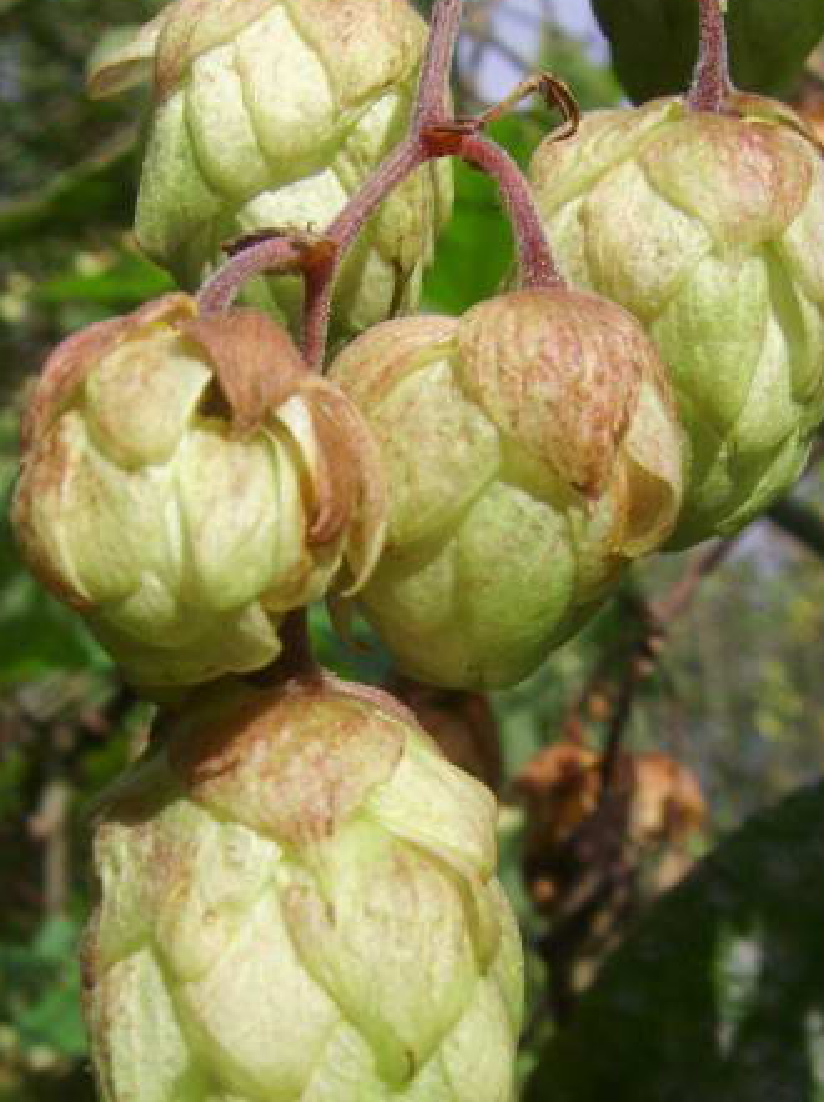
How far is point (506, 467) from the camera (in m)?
0.131
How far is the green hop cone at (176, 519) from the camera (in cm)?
12.3
